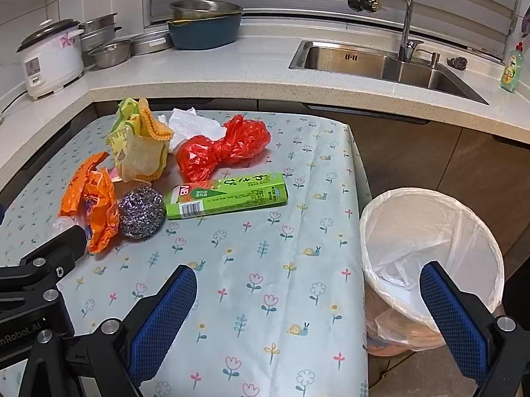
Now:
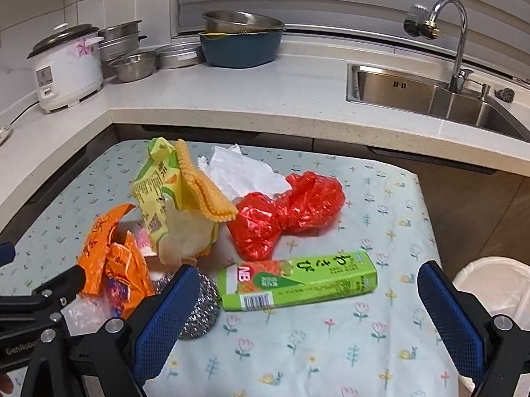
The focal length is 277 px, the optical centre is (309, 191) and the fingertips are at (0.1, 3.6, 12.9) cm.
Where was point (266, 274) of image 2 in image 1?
[200, 189]
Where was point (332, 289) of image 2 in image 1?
[248, 197]
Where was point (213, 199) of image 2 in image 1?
[158, 125]
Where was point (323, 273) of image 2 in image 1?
[242, 185]
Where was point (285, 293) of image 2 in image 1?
[212, 201]
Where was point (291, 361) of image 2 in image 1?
[212, 252]
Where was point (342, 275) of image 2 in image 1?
[256, 186]
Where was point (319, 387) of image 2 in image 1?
[232, 272]
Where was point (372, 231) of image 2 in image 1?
[295, 163]
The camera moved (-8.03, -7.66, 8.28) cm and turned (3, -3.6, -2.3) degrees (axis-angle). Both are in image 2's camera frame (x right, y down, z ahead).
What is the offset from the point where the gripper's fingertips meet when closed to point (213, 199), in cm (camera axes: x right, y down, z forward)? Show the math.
In image 1: (158, 125)
Lens distortion: too large to triangulate
Depth by eye: about 22.1 cm
Right of the camera: about -8.0 cm
Down from the camera: about 0.7 cm
From the fingertips = (right, down, depth) - fingertips = (-8.0, 0.7, 22.1) - (0.1, 3.6, 12.9) = (-8.1, -2.9, 9.2) cm
Between the fingers? no
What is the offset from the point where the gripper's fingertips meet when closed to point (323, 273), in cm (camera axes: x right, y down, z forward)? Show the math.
In image 1: (242, 185)
Lens distortion: small
With the camera's turn undone = (242, 185) rotated by (-3, 3.6, 2.3) degrees = (260, 197)
Disparity in y = 197 - 273 = -76 px
Pixels from centre = 197 - 191 = 6 px
Depth = (focal length * move down - pixels from centre * move ahead) / disparity = (277 * (-7.66) - 6 * 8.28) / (-76) = (-2121.82 - 49.68) / (-76) = -2171.5 / (-76) = 28.6 cm
Right of the camera: about 1.4 cm
Down from the camera: about 8.7 cm
From the fingertips = (right, down, depth) - fingertips = (1.4, 8.7, 28.6) - (0.1, 3.6, 12.9) = (1.3, 5.1, 15.7) cm
Between the fingers? no
